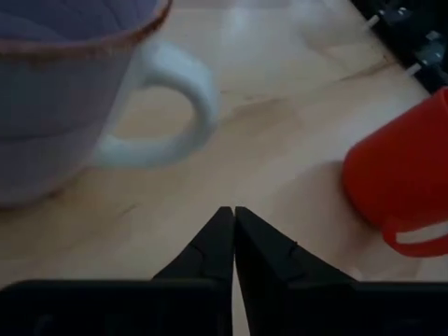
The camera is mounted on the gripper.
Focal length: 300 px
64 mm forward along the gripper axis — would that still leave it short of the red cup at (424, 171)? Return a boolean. true
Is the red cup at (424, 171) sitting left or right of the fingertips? Right, judging by the image.
